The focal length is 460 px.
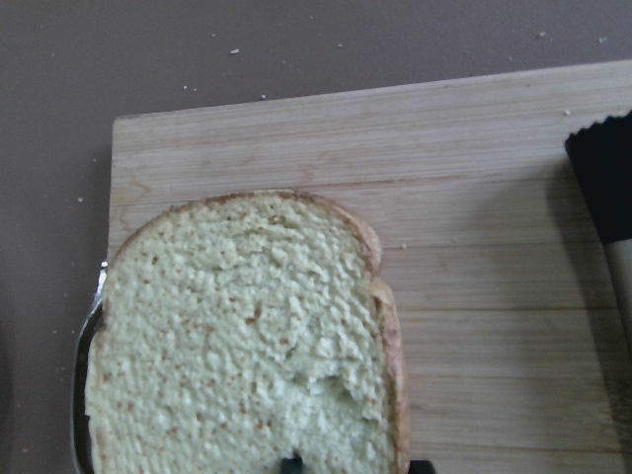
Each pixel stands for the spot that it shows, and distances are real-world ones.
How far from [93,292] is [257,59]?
13.2cm

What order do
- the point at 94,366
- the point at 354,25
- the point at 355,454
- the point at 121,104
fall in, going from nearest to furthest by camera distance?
1. the point at 355,454
2. the point at 94,366
3. the point at 354,25
4. the point at 121,104

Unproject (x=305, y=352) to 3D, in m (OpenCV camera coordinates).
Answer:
(-0.004, 0.039, 0.153)

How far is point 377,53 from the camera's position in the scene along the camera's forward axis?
0.199 meters

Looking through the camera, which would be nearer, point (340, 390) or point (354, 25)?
point (340, 390)

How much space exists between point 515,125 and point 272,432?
0.139 m

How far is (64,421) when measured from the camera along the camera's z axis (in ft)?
0.675

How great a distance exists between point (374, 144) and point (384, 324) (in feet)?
0.233

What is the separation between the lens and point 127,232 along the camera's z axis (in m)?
0.193

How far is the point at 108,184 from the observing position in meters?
0.219

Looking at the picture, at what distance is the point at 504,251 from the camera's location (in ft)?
0.534

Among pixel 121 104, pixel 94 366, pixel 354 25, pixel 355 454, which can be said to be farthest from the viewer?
pixel 121 104

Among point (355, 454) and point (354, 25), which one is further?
point (354, 25)

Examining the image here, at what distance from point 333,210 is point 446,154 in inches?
1.98

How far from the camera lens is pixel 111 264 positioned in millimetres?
176

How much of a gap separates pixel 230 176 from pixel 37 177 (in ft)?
0.369

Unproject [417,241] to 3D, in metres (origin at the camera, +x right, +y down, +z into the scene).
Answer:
(0.037, 0.002, 0.169)

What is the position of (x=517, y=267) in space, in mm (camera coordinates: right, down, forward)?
(71, 11, 161)

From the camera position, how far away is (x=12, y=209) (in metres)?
0.229

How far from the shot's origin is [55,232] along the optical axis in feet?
0.726

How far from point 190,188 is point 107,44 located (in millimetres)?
102

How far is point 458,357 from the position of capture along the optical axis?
0.161 meters

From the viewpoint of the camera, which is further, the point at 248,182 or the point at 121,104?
the point at 121,104
